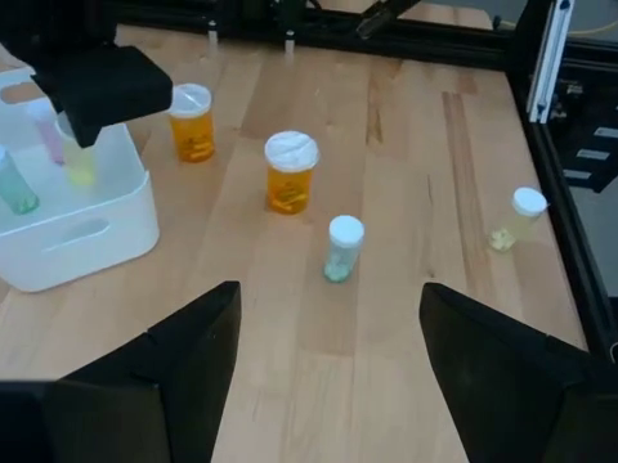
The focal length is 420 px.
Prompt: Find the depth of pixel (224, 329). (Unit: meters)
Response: 0.090 m

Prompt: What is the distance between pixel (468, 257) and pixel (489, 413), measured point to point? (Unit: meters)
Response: 0.334 m

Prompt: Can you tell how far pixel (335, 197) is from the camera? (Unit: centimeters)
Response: 41.9 cm

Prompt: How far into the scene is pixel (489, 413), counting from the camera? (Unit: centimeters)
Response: 7.4 cm

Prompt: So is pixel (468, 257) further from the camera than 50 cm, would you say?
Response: nope

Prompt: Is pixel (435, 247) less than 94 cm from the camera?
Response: yep

